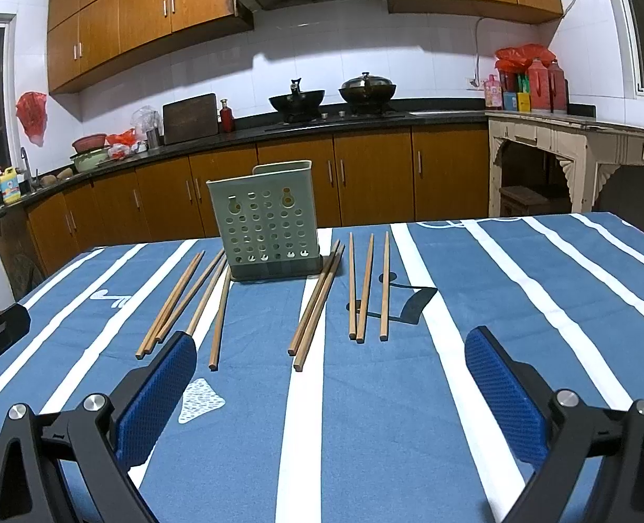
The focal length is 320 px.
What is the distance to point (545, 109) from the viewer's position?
1.429 metres

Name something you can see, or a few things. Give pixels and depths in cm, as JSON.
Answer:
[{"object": "table", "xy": [568, 318], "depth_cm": 26.9}, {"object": "pale green perforated utensil holder", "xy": [267, 224], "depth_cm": 40.7}]

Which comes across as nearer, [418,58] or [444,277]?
[444,277]

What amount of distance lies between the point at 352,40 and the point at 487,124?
1028 mm

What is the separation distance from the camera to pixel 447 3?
1.351 m

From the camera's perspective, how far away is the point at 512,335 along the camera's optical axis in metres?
0.272

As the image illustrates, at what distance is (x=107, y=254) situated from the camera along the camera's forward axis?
59.6 cm

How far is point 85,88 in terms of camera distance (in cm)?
184.9

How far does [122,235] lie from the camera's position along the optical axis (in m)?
1.773

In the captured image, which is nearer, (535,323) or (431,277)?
(535,323)

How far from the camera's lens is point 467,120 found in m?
1.359

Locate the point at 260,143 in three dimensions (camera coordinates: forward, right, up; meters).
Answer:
(1.495, -0.303, 0.573)

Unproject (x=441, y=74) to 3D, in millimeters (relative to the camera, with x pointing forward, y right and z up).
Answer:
(1741, 776, 1203)

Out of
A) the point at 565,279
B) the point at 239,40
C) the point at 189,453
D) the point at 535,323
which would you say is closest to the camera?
the point at 189,453

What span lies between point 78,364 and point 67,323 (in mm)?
121

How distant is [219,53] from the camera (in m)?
1.771

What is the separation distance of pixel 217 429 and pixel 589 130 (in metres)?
1.039

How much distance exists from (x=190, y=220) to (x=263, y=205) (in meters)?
1.473
